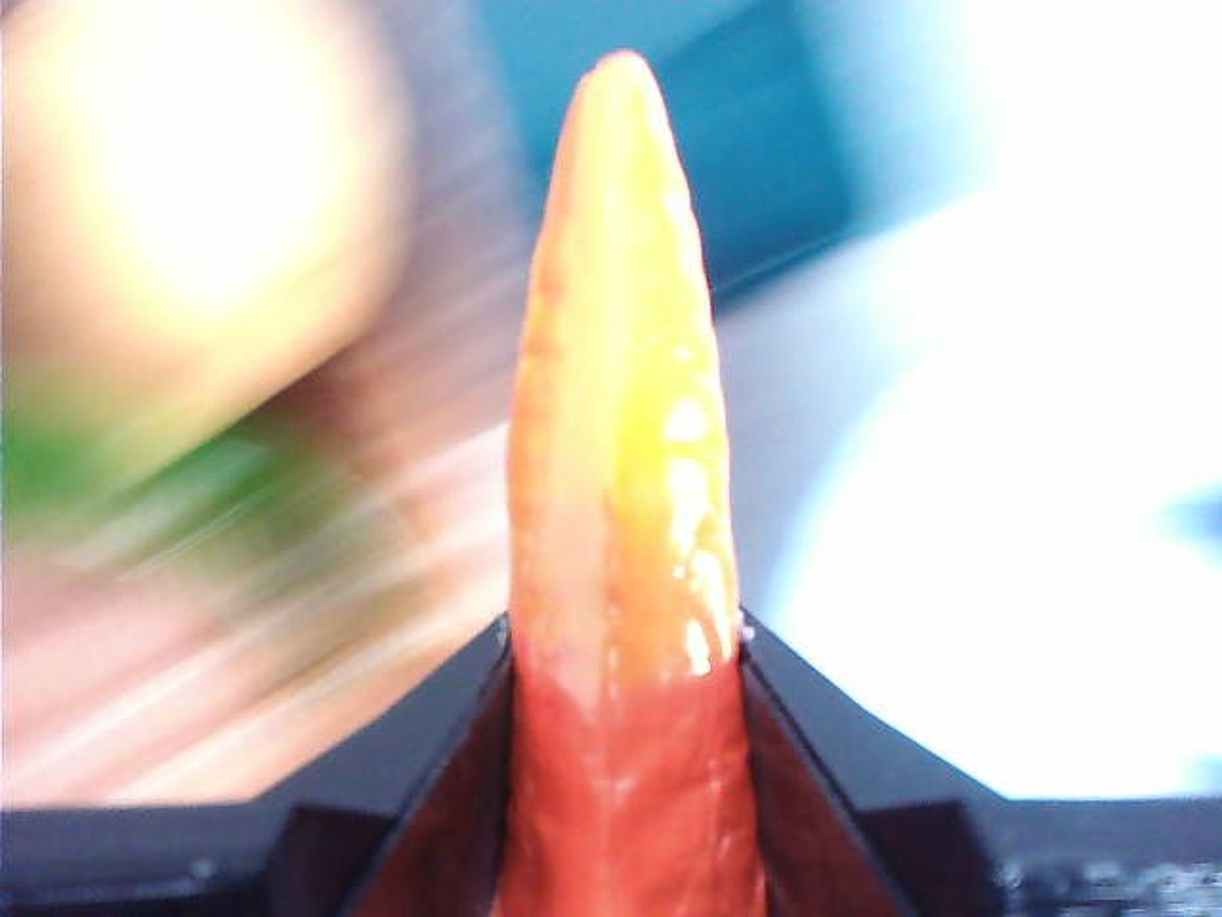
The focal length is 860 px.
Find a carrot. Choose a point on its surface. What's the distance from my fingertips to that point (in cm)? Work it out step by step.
Where the fingertips would meet: at (624, 634), depth: about 13.3 cm
Carrot: at (631, 801), depth: about 9.4 cm
Forward = object depth - fingertip depth = 9.4 - 13.3 = -3.9 cm
Right of the fingertips: about 0.1 cm
Down from the fingertips: about 1.0 cm
Straight-line distance = sqrt(forward^2 + right^2 + down^2) = sqrt((-3.9)^2 + 0.1^2 + 1.0^2) = 4.0 cm
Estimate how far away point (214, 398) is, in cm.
22.7
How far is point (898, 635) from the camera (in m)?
0.40
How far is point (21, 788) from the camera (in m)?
0.22
